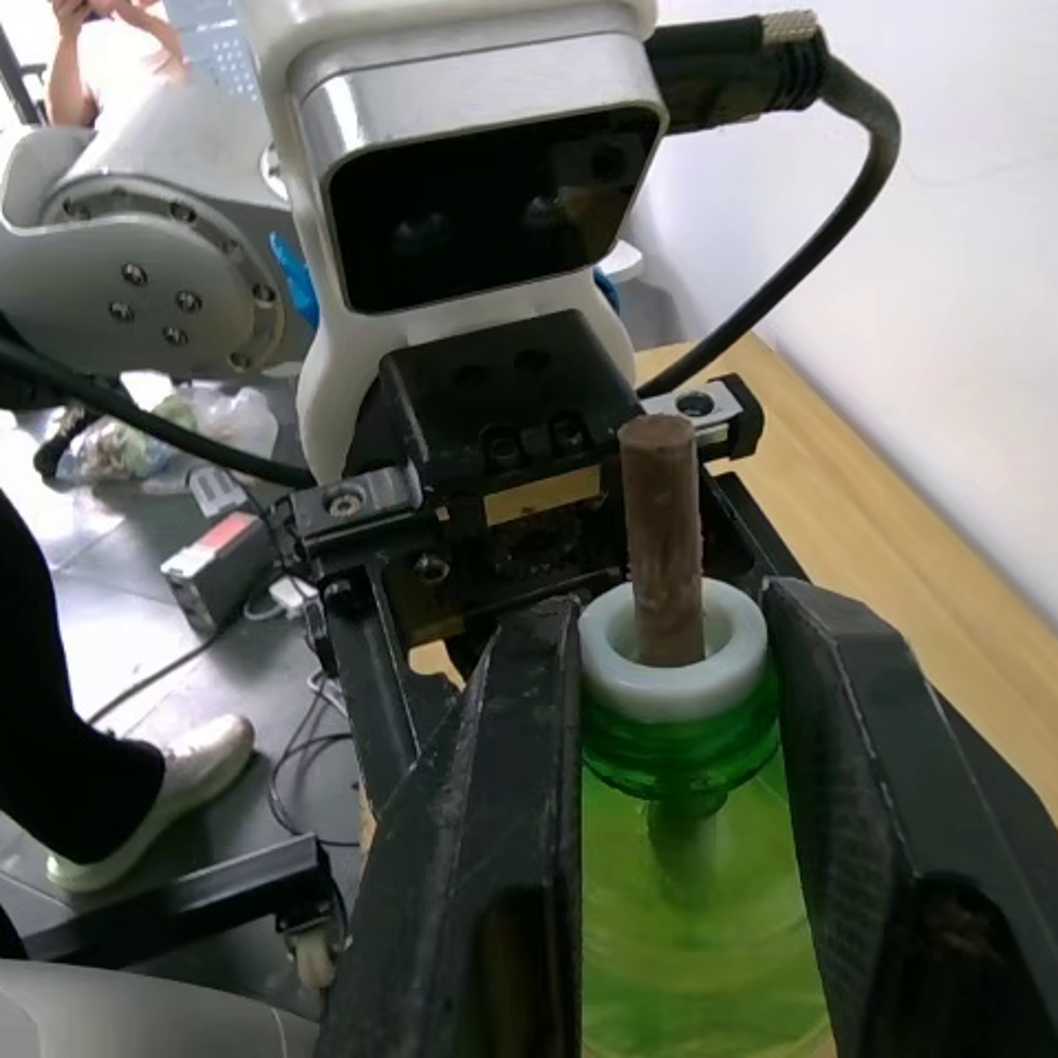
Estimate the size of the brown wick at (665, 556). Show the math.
Physical span ≈ 2.8 cm
Opposite edges: (656, 414), (672, 667)
Span in pixels = √((672 − 656)² + (667 − 414)²) = 254 px
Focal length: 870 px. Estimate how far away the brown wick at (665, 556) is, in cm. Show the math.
Distance = focal length × physical span ÷ span in pixels = 870 × 2.8 ÷ 254 = 9.6 cm
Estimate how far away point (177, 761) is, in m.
1.050
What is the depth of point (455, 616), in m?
0.143
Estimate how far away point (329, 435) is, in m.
0.154
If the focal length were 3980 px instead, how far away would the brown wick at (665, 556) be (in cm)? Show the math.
Distance = focal length × physical span ÷ span in pixels = 3980 × 2.8 ÷ 254 = 43.9 cm
